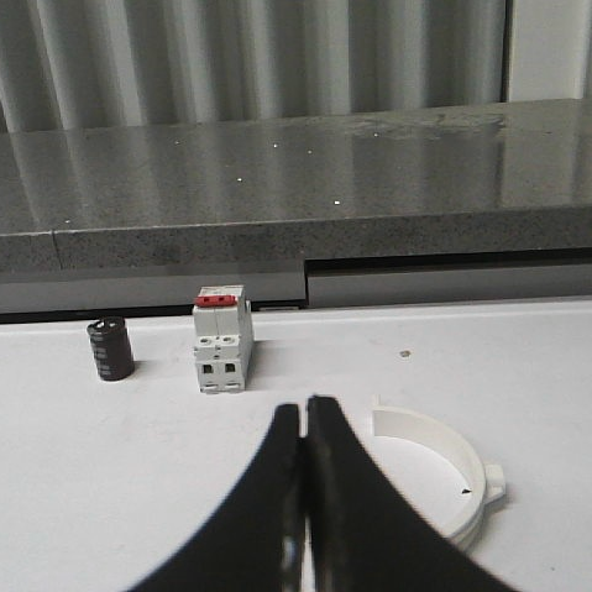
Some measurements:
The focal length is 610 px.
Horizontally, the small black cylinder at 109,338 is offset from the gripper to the left.
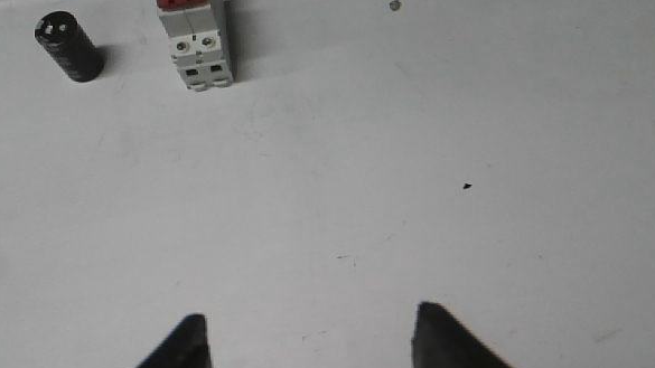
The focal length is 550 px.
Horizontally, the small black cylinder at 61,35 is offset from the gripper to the left.
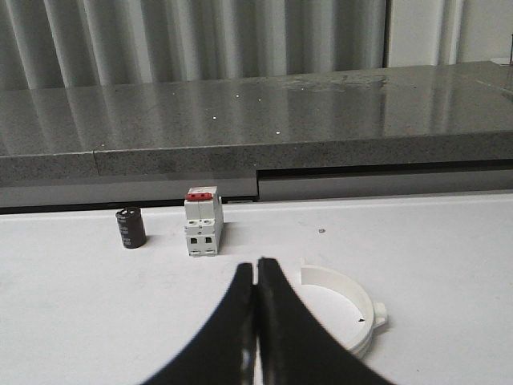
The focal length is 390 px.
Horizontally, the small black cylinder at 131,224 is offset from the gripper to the left.
